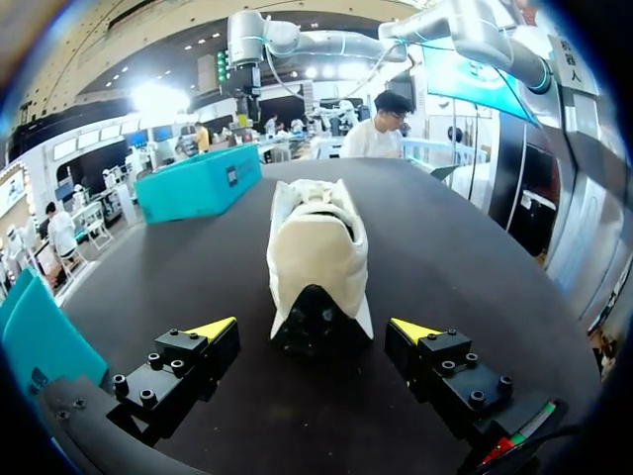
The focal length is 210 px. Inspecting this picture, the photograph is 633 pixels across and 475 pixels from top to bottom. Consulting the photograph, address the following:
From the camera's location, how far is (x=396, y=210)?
16.29 inches

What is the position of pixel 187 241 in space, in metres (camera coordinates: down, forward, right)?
(-0.001, 0.369, -0.257)

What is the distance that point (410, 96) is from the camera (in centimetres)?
405.7

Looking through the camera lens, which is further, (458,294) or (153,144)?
(153,144)

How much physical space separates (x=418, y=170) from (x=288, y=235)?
787mm

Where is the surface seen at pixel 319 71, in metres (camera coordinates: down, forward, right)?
(-5.283, 4.885, 0.173)

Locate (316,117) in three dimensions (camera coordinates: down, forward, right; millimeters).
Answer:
(-2092, 3052, 44)

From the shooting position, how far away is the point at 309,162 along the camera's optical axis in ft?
3.089

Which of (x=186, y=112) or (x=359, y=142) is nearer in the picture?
(x=359, y=142)

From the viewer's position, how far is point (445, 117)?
297.0cm

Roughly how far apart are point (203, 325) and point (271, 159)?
2591 millimetres

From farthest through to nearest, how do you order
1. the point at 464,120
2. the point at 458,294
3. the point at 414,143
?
the point at 464,120, the point at 414,143, the point at 458,294

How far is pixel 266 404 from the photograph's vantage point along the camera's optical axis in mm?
127

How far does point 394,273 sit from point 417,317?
74mm

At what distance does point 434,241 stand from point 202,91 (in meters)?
7.849

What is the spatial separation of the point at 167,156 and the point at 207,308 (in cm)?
621.0

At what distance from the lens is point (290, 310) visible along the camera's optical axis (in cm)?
13.2

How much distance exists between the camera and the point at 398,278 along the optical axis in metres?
0.242

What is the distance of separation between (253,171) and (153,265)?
47.7 cm

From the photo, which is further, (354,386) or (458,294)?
(458,294)

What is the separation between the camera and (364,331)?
6.36 inches

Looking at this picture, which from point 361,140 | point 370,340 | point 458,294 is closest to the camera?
point 370,340

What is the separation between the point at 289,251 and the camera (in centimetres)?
12.4
